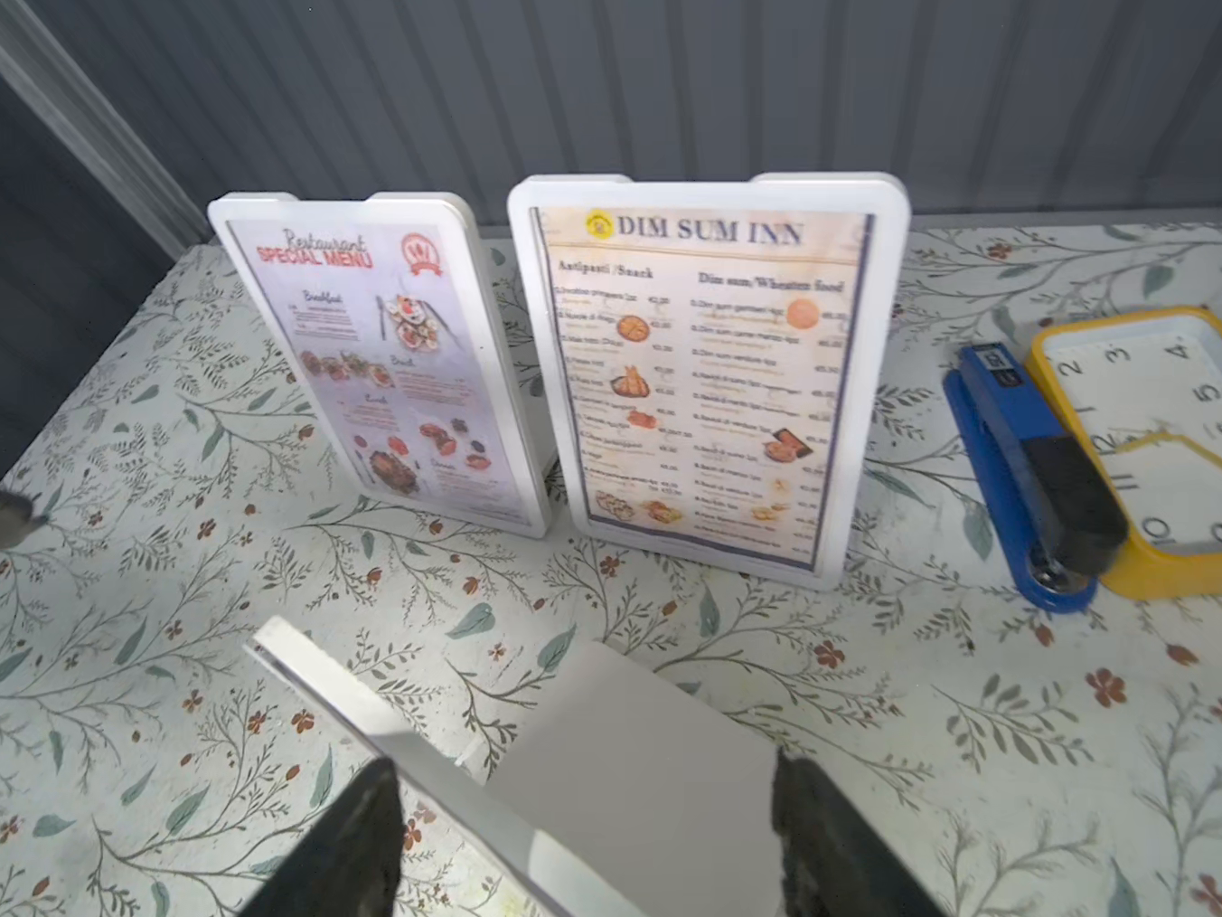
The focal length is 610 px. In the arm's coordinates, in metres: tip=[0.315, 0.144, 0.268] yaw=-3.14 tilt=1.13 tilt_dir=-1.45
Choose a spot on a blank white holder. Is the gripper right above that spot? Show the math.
Blank white holder: at (621, 808)
Spot straight below the gripper: (725, 899)
Gap right in the image ~ -0.050 m
Gap up in the image ~ 0.038 m
Image right, in the arm's axes = (cos(yaw), sin(yaw)) = (cos(-3.14), sin(-3.14)) = (-1.000, -0.002)
Image up, in the arm's axes = (-sin(yaw), cos(yaw)) = (0.002, -1.000)
Move = gap right * image right + gap up * image up = -0.050 * (-1.000, -0.002) + 0.038 * (0.002, -1.000) = (0.050, -0.038) m
New position = tip + move = (0.315, 0.144) + (0.050, -0.038) = (0.365, 0.106) m
Distance to move = sqrt(0.050**2 + (-0.038)**2) = 0.063 m
Lined up (within 0.02 m)? 0.063 >= 0.02, so no
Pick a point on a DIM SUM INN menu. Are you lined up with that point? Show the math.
DIM SUM INN menu: at (706, 307)
Spot straight below the gripper: (725, 899)
Gap right in the image ~ 0.027 m (measured parallel to the ground, though from here the point appears left of the landing spot)
Gap up in the image ~ 0.200 m
Image right, in the arm's axes = (cos(yaw), sin(yaw)) = (cos(-3.14), sin(-3.14)) = (-1.000, -0.002)
Image up, in the arm's axes = (-sin(yaw), cos(yaw)) = (0.002, -1.000)
Move = gap right * image right + gap up * image up = 0.027 * (-1.000, -0.002) + 0.200 * (0.002, -1.000) = (-0.027, -0.200) m
New position = tip + move = (0.315, 0.144) + (-0.027, -0.200) = (0.288, -0.056) m
Distance to move = sqrt((-0.027)**2 + (-0.200)**2) = 0.202 m
Lined up (within 0.02 m)? 0.202 >= 0.02, so no
